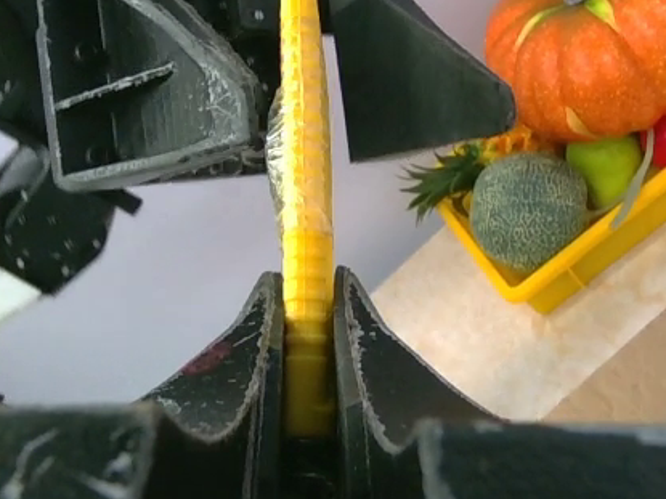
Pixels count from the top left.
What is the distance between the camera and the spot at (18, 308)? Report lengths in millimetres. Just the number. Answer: 341
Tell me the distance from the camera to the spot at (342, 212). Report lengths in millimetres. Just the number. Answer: 802
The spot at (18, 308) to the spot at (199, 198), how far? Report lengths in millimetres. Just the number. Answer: 412
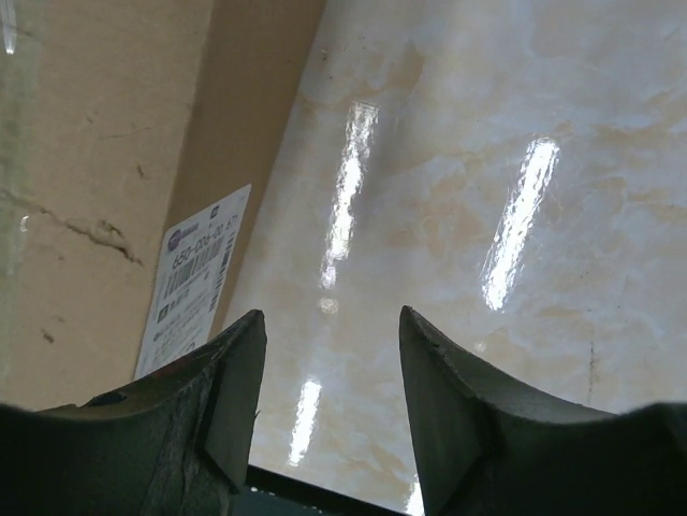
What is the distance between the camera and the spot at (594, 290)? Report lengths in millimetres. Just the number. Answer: 218
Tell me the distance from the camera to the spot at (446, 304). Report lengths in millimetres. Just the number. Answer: 236
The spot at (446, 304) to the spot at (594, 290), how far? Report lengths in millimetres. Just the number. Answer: 76
